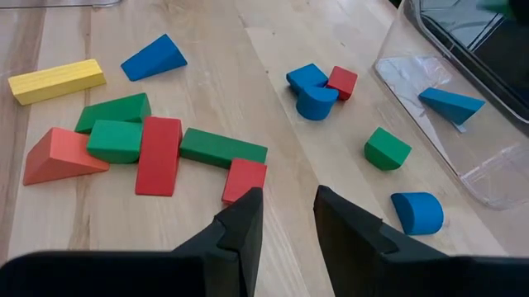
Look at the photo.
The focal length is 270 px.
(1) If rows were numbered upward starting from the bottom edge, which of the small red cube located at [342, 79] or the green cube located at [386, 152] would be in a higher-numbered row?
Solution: the small red cube
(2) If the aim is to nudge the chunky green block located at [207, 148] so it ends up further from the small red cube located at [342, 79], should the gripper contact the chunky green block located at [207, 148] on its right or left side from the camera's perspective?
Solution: right
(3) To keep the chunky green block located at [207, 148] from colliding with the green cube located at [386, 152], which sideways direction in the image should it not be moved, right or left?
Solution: right
